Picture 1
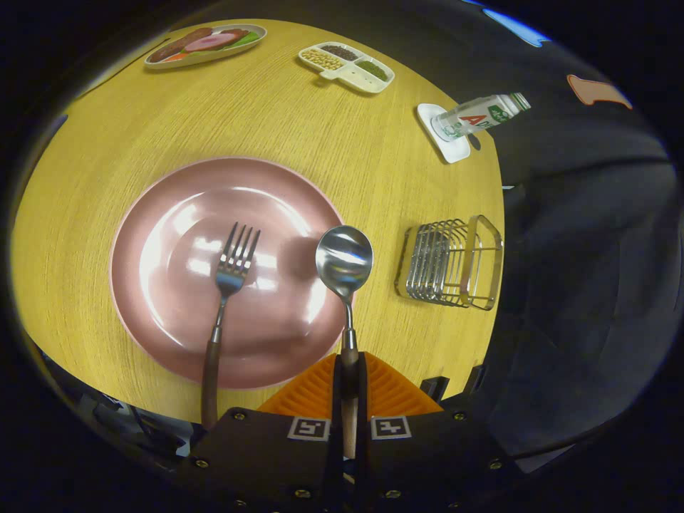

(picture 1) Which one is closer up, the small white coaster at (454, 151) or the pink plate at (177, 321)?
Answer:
The pink plate is in front.
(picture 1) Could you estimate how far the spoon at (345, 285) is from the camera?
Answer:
Around 15.3 centimetres.
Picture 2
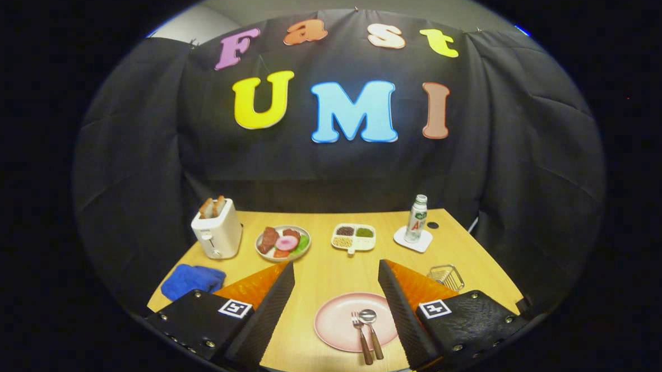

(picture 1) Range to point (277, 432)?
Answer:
I'd say 5.1 centimetres.
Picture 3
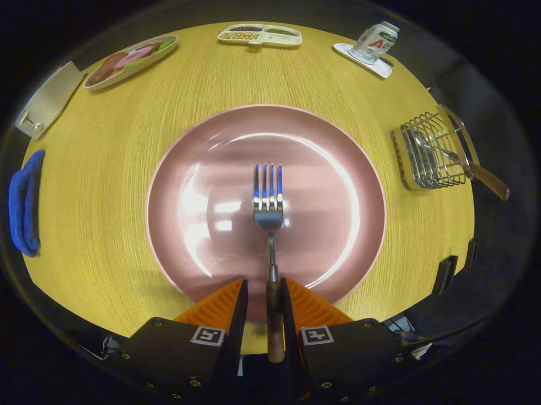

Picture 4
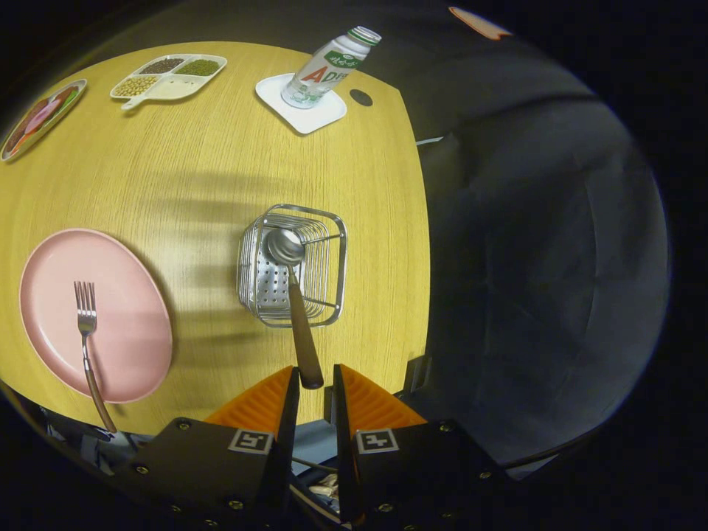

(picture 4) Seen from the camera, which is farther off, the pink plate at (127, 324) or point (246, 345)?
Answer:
The more distant is point (246, 345).
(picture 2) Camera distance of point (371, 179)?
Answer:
76.9 centimetres, roughly.
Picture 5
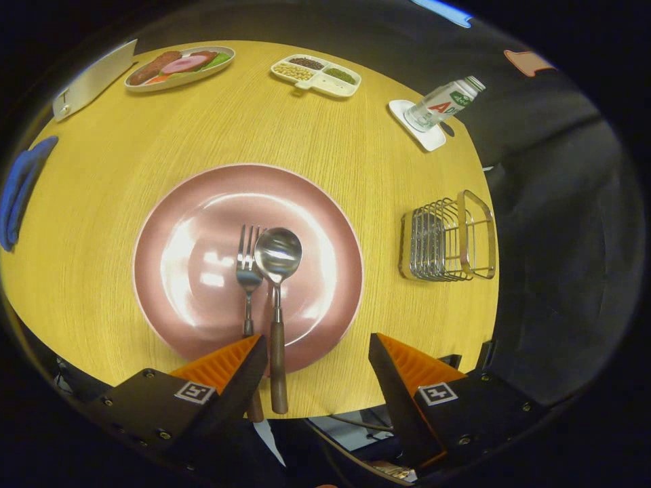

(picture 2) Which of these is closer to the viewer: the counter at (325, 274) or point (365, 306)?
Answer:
It's point (365, 306).
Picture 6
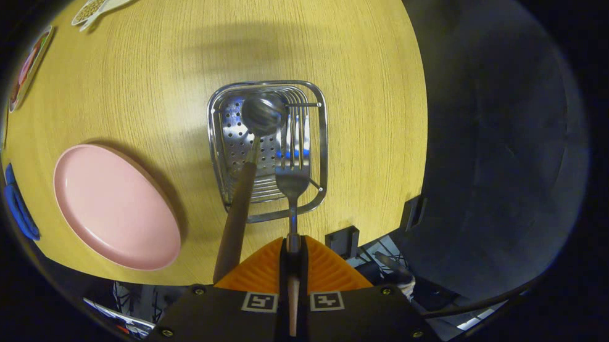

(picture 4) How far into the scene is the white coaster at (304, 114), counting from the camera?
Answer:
It's 29.6 centimetres away.
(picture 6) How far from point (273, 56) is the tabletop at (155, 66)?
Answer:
Approximately 13.6 centimetres.
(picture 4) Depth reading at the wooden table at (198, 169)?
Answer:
Somewhere near 21.4 centimetres.
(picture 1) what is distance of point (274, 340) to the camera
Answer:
Somewhere near 18.5 centimetres.
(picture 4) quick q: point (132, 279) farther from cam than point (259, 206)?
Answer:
No
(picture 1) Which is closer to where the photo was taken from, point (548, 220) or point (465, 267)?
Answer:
It looks like point (465, 267) is nearer.
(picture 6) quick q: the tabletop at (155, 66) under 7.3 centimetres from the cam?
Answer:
No
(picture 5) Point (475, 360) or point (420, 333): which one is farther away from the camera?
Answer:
Point (475, 360) is further.
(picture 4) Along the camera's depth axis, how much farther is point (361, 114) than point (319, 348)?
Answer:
It's 8.2 centimetres farther away.
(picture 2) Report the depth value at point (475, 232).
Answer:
Roughly 77.4 centimetres.
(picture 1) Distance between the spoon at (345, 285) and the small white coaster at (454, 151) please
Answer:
approx 39.4 centimetres
